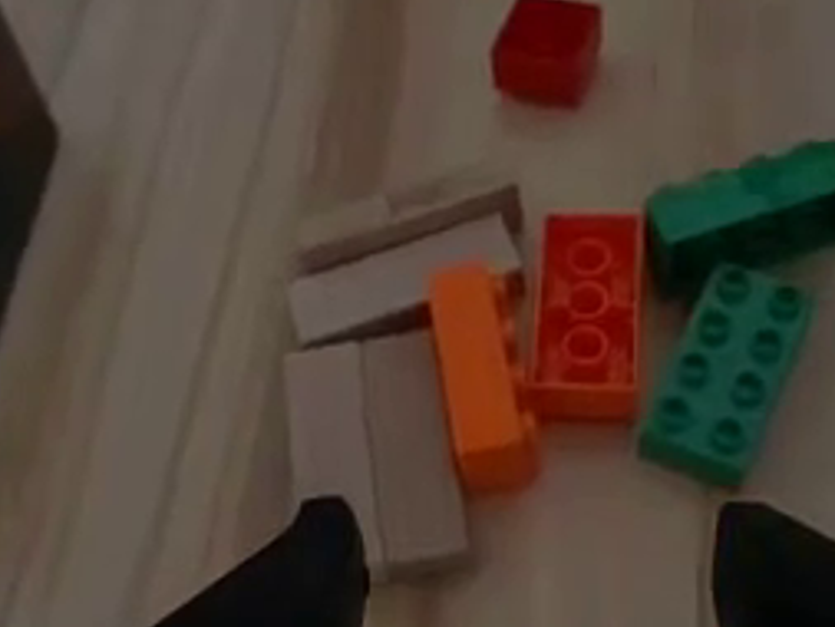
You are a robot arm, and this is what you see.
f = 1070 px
<question>Up or down in the image: which way must the plain tan wooden block @ column 424, row 516 move to reach the orange brick @ column 467, row 298?</question>
<answer>up</answer>
<question>right or left: where does the plain tan wooden block @ column 424, row 516 have to go to get to the green brick @ column 724, row 381?</question>
<answer>right</answer>
<question>Without touching the camera, which way should the small red cube brick @ column 549, row 41 be moved sideways so that it's centred horizontally in the frame?</question>
<answer>left</answer>
<question>Moving the plain tan wooden block @ column 424, row 516 toward the small red cube brick @ column 549, row 41: up or down, as seen in the picture?</question>
<answer>up</answer>
<question>To bring the orange brick @ column 467, row 298 to the green brick @ column 724, row 381, should the robot move it toward the left or the right side of the image?</question>
<answer>right</answer>
<question>Assuming the plain tan wooden block @ column 424, row 516 stays put, should the green brick @ column 724, row 381 be carried down or up in the picture to reach it?</question>
<answer>down</answer>
